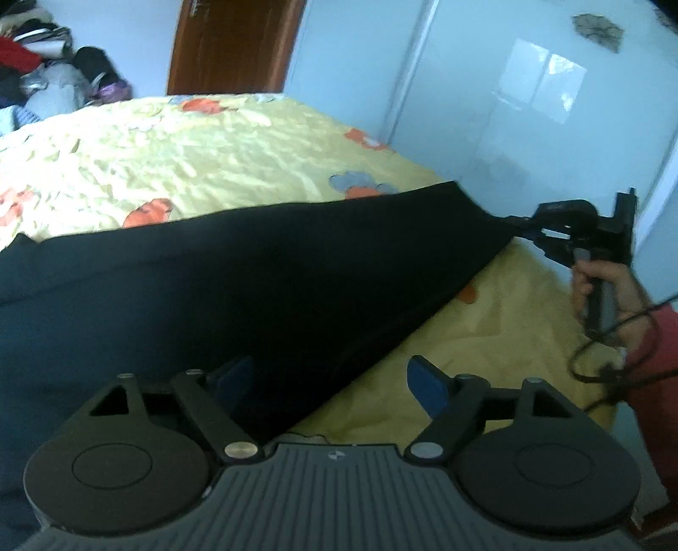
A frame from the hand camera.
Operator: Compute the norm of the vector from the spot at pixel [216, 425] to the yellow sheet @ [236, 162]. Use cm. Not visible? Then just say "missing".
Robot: 34.9 centimeters
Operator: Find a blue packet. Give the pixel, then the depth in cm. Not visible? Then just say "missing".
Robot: missing
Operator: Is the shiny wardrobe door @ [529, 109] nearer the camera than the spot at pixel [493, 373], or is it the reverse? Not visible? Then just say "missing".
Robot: the spot at pixel [493, 373]
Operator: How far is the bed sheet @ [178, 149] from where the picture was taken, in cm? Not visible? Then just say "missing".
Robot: 34.4 centimeters
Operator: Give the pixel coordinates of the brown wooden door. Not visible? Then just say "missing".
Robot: [230, 44]
